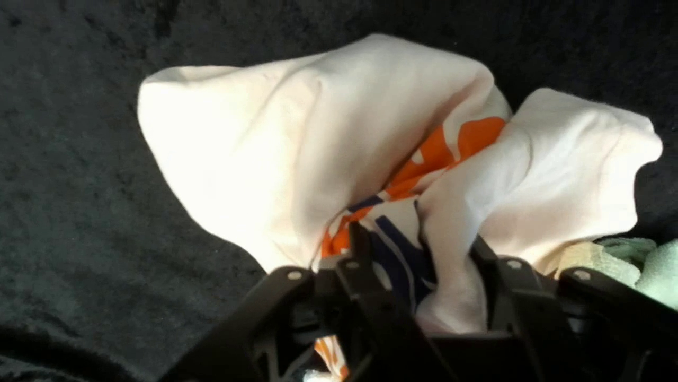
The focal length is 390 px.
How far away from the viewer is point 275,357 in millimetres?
101

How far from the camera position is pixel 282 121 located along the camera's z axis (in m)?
0.145

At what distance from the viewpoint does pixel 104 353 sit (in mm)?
248

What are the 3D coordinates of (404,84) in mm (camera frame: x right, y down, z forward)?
(24, -41, 145)

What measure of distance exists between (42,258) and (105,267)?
33 mm

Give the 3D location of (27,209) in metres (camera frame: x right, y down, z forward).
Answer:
(-0.162, 0.009, 0.201)

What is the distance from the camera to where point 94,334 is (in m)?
0.241

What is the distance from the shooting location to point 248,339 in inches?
3.57

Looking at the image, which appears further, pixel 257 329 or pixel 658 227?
pixel 658 227

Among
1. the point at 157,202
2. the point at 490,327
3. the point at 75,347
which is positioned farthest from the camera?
the point at 75,347

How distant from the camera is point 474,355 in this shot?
0.292 feet

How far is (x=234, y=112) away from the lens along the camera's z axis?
0.155 meters

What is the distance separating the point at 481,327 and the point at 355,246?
50 mm

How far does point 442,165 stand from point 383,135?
0.091 ft

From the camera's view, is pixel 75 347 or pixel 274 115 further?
pixel 75 347

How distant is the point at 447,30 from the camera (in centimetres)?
16.9

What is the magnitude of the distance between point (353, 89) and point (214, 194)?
79 mm

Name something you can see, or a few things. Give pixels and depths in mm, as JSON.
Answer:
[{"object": "cloth", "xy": [265, 148], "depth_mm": 153}]
